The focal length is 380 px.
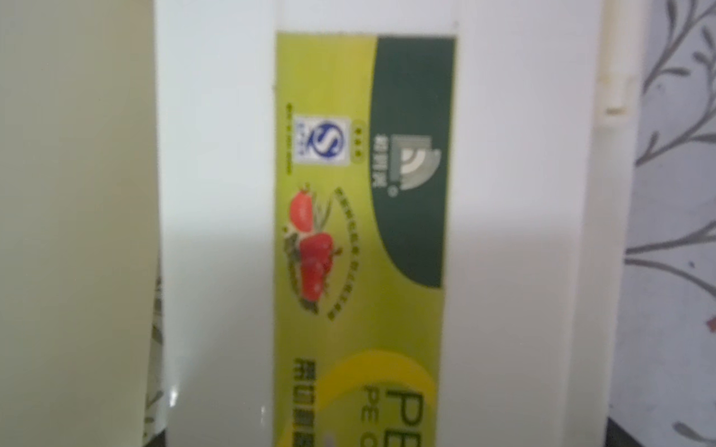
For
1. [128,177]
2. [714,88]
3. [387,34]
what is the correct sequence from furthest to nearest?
[128,177], [714,88], [387,34]

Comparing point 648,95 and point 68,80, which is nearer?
point 648,95

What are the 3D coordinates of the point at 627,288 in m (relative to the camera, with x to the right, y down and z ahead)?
(0.067, 0.015, 0.087)

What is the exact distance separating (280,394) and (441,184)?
0.04 m

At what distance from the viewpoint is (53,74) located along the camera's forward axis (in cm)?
11.1

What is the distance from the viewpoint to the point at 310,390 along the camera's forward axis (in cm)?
6.8

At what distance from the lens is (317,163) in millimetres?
62

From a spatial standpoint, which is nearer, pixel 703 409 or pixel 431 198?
pixel 431 198

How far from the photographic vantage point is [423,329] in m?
0.06

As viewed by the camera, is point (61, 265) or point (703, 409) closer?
point (703, 409)

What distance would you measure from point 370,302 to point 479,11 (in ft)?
0.15

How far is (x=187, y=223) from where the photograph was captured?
66 mm

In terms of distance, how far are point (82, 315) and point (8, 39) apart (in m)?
0.07

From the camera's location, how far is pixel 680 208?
84 mm

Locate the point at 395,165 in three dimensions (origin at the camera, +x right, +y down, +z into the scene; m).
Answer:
(0.006, -0.009, 0.060)

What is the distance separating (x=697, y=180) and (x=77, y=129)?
0.531 ft

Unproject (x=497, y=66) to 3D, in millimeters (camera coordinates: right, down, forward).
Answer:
(22, -23, 56)

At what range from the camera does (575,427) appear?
0.06 meters

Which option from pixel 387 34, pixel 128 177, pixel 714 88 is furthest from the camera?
pixel 128 177

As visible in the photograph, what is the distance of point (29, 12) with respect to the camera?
111 millimetres

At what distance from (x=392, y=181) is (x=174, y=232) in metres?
0.04

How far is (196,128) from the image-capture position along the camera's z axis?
64 millimetres
